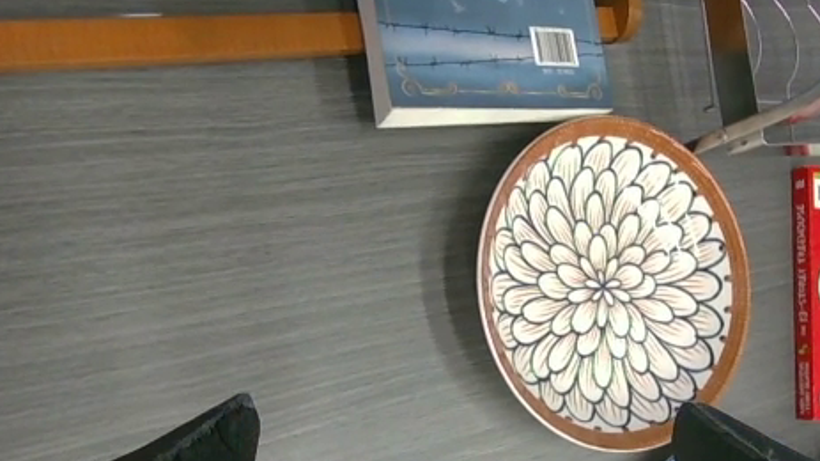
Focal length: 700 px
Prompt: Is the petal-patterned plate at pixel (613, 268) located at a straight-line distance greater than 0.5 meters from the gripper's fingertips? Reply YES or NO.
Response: NO.

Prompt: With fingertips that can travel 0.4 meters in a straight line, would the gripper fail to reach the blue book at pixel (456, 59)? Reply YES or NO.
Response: NO.

